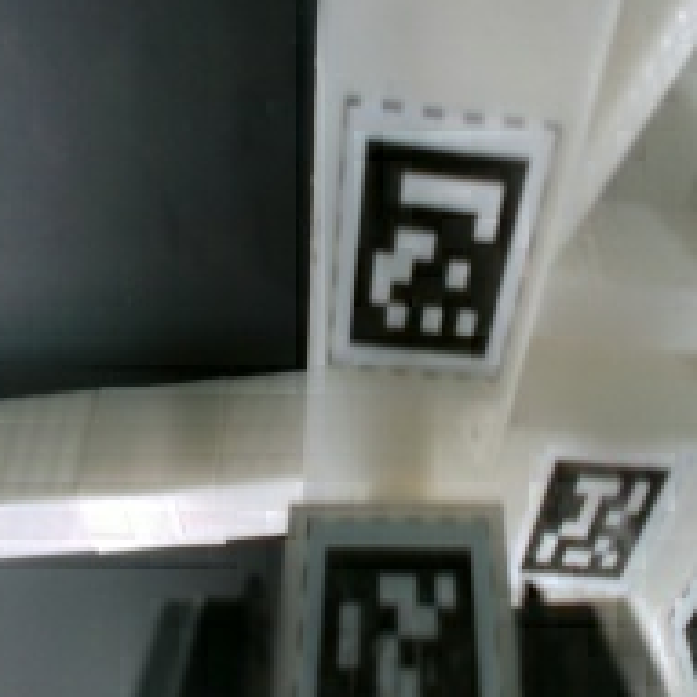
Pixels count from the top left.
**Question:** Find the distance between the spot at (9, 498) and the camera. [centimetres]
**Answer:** 21.9 centimetres

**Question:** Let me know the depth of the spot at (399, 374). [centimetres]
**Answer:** 8.6 centimetres

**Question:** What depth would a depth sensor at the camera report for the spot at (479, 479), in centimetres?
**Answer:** 9.6 centimetres

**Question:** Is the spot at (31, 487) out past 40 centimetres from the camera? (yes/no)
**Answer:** No

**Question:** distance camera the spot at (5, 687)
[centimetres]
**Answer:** 33.3 centimetres

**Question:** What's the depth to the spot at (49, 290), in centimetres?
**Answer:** 21.4 centimetres

